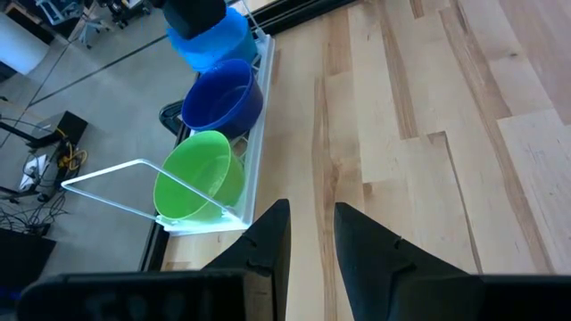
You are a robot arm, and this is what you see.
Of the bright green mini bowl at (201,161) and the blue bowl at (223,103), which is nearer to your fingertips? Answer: bright green mini bowl
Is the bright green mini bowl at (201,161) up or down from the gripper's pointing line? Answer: down
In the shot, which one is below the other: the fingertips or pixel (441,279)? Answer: pixel (441,279)
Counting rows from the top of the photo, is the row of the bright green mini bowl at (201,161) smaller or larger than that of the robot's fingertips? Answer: smaller
